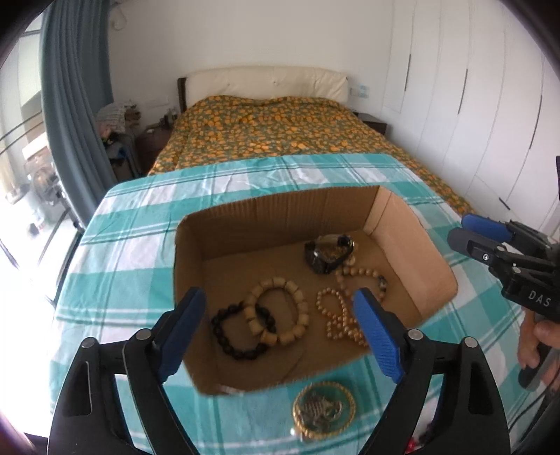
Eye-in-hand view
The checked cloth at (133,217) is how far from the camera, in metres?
It's roughly 0.376 metres from the lens.

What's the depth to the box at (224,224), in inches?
Its depth is about 10.4 inches.

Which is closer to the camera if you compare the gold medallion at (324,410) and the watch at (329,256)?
the gold medallion

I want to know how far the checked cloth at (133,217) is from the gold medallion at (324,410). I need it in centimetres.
Straight line: 45.9 centimetres.

